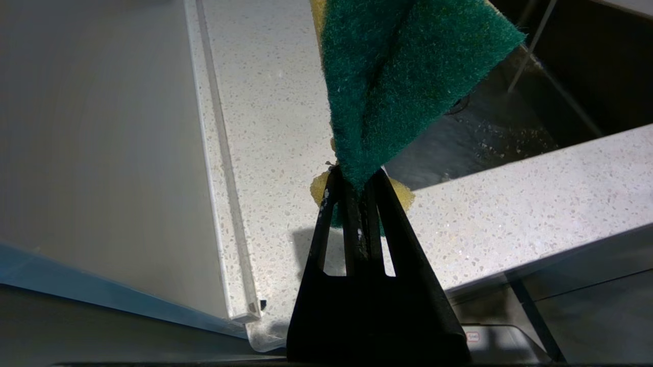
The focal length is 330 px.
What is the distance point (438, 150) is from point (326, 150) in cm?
12.3

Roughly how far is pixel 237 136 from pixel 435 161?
0.720 ft

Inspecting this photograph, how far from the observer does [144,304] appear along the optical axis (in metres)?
0.14

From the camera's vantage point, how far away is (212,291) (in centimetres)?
22.1

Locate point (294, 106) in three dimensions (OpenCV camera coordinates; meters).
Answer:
(-0.040, -0.098, 0.397)

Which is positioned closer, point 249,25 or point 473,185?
point 473,185

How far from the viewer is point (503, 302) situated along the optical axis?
1006mm

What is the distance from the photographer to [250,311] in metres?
0.25

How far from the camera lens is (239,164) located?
356 millimetres

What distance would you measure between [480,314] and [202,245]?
99.1 cm

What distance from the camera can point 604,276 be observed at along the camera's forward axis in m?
0.72

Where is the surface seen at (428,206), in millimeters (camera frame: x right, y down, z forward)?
(99, 17, 324)

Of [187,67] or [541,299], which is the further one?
[541,299]

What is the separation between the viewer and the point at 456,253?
11.90 inches

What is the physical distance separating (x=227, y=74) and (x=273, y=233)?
23.4cm

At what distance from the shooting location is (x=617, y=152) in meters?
0.35
